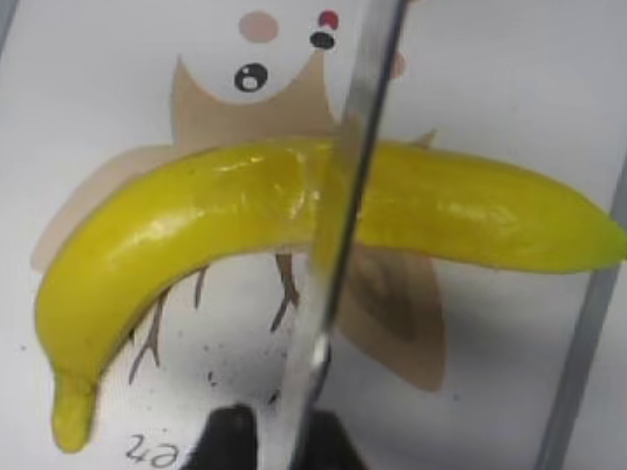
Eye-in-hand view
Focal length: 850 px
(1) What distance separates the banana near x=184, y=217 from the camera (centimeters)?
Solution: 24.9 cm
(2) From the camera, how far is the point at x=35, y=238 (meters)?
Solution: 0.282 m
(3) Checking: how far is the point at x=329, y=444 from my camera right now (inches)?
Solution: 4.2 in
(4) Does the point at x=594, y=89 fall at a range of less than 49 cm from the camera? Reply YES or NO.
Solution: YES
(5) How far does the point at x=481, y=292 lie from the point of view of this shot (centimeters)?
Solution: 28.3 cm
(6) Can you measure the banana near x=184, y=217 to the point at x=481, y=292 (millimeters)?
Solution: 101 mm
